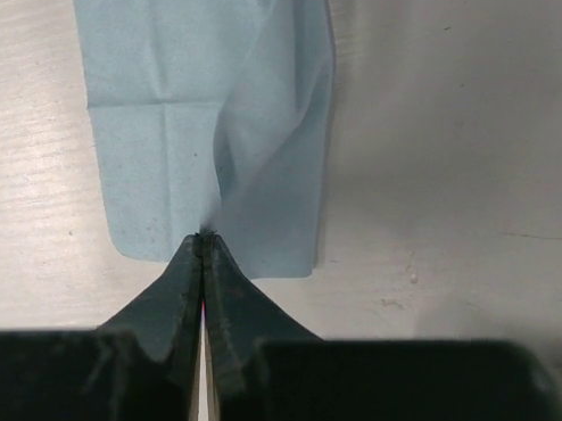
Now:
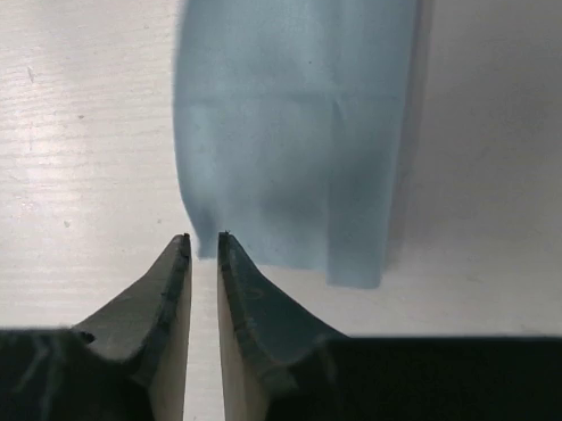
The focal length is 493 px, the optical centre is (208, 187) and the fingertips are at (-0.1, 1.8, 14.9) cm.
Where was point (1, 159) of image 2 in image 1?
out of view
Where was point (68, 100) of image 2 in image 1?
out of view
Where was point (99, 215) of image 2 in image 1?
[21, 232]
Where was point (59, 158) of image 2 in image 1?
out of view
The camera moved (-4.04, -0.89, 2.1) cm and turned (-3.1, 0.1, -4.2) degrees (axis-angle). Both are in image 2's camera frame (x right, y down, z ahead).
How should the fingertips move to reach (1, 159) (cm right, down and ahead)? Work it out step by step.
Match in image 1: out of view, so can't triangulate
Depth by eye ≈ 20.0 cm
Right of the camera = (x - centre x) · depth / focal length = (1 - 208) · 20.0 / 493 = -8.4 cm
Down from the camera = (y - centre y) · depth / focal length = (159 - 187) · 20.0 / 493 = -1.1 cm
From the fingertips = (right, down, depth) - fingertips = (-8.4, -1.1, 20.0) - (-0.1, 1.8, 14.9) = (-8.3, -2.9, 5.1) cm
Between the fingers? no
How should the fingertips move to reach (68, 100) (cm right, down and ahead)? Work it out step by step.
Match in image 1: out of view, so can't triangulate
Depth by eye ≈ 18.0 cm
Right of the camera = (x - centre x) · depth / focal length = (68 - 208) · 18.0 / 493 = -5.1 cm
Down from the camera = (y - centre y) · depth / focal length = (100 - 187) · 18.0 / 493 = -3.2 cm
From the fingertips = (right, down, depth) - fingertips = (-5.1, -3.2, 18.0) - (-0.1, 1.8, 14.9) = (-5.0, -5.0, 3.1) cm
Between the fingers? no
